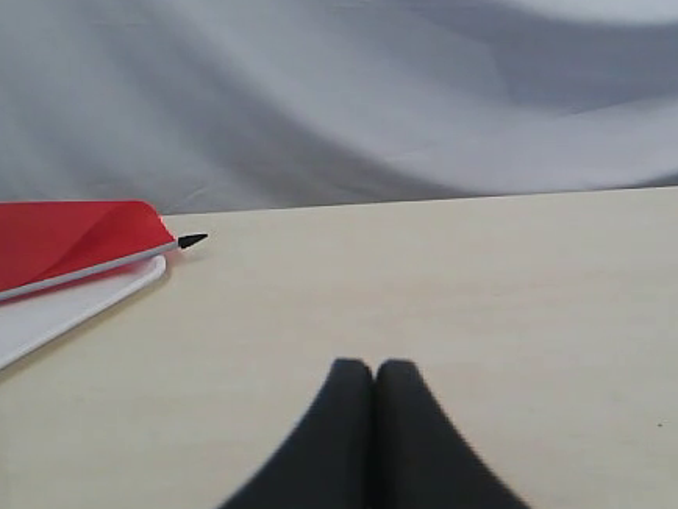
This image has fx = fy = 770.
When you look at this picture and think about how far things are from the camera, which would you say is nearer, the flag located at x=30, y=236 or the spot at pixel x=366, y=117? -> The flag located at x=30, y=236.
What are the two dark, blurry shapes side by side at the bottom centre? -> The gripper's fingers
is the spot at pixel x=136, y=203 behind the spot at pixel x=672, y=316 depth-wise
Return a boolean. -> True
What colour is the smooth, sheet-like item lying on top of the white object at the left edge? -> The sheet-like item is red.
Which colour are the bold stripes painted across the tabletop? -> No stripes; the tabletop is plain.
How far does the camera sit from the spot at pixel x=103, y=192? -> 118.4 cm.
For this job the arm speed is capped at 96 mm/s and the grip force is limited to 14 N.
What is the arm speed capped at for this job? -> The arm speed is capped at 96 mm/s.
